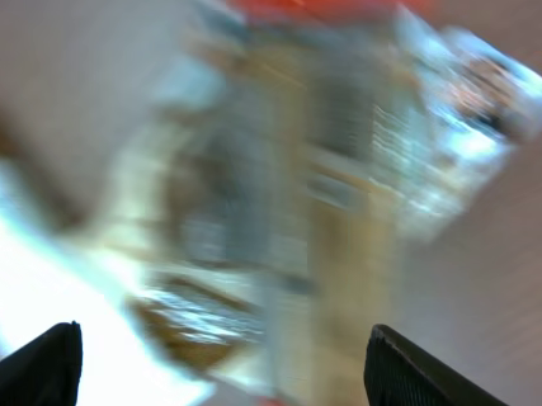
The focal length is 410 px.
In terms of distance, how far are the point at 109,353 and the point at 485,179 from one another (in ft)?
0.730

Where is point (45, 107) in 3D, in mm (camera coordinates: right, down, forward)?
(-119, -50, 203)

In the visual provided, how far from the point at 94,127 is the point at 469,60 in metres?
0.192

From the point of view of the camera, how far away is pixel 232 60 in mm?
200

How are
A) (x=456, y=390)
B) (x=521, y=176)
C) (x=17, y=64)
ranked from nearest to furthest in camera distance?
1. (x=456, y=390)
2. (x=17, y=64)
3. (x=521, y=176)

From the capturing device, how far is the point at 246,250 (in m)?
0.208

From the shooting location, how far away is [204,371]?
0.804 feet

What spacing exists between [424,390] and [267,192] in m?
0.136

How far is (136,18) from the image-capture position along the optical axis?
0.195 meters

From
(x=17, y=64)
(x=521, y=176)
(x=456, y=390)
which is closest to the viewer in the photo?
(x=456, y=390)

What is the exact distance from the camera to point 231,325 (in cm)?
22.4

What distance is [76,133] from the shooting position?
20.8cm

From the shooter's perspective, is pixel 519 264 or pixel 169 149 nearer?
pixel 169 149

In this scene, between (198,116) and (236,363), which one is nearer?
(198,116)

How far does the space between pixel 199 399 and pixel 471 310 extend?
176 mm

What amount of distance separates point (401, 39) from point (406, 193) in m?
0.077

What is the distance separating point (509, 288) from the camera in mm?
258

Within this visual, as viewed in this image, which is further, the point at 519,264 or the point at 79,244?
the point at 519,264

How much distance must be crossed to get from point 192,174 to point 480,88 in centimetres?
14.9

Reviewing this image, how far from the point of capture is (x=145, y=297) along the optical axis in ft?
0.689

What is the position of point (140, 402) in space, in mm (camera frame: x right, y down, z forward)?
(-75, 115, 229)

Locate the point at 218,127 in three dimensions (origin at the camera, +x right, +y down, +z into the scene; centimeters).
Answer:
(-2.6, -3.7, 19.7)

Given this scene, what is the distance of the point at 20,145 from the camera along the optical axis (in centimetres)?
20.7
